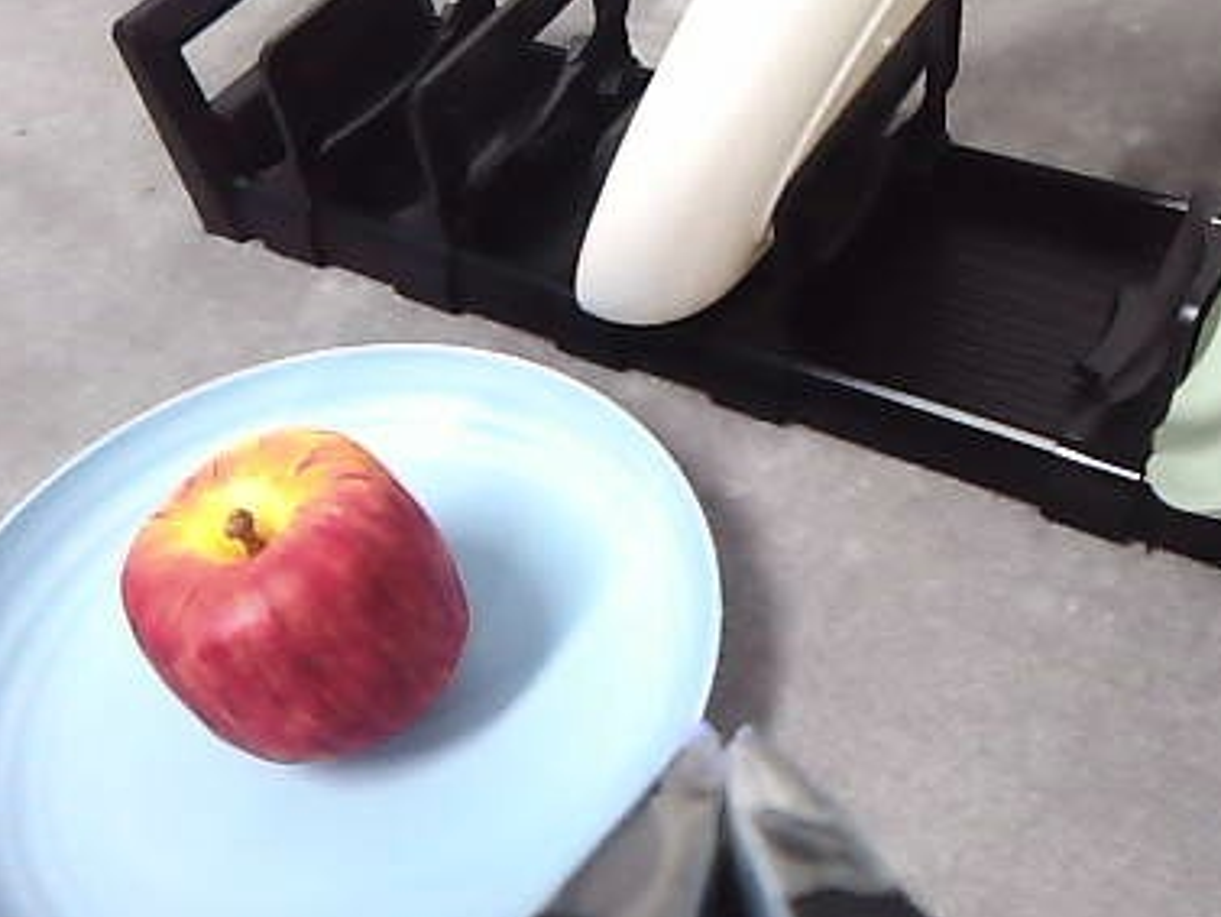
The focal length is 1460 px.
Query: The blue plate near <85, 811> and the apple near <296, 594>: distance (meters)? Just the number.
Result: 0.095
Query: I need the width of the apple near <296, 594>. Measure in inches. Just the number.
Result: 2.5
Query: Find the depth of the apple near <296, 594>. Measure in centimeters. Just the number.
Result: 30.6
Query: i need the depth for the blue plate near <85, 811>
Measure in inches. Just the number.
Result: 13.8
